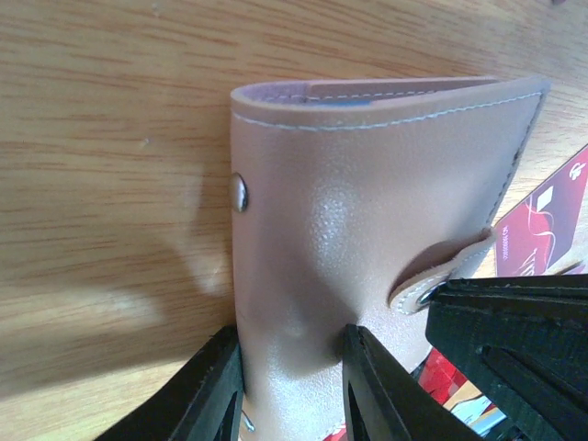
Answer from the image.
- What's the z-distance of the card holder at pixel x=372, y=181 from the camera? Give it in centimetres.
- 6.5 cm
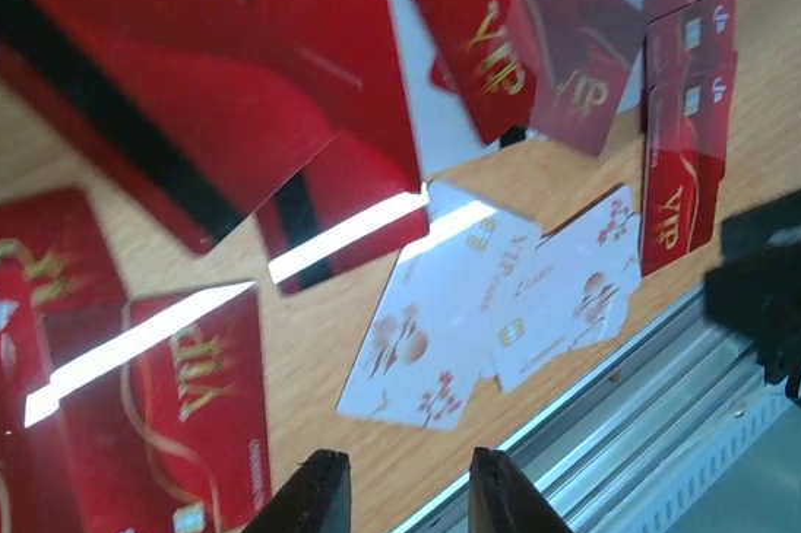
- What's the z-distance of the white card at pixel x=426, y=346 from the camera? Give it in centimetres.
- 20.5 cm
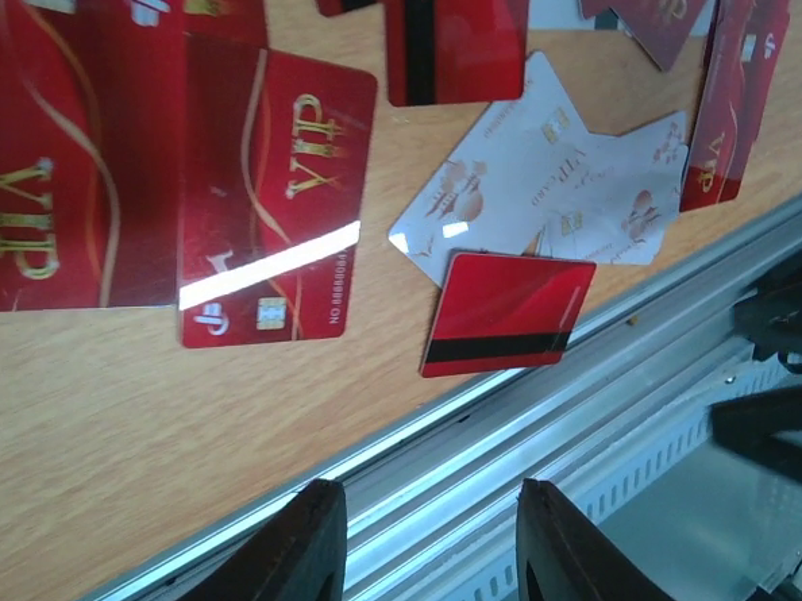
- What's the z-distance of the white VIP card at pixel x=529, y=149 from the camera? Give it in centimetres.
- 19.8 cm
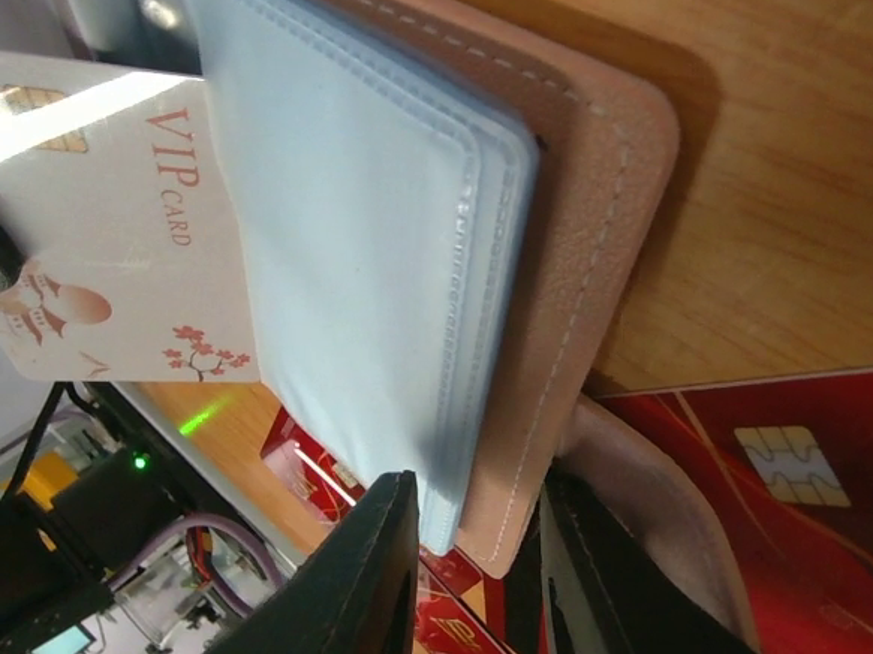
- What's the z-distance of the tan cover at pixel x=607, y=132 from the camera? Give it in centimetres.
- 5.2 cm
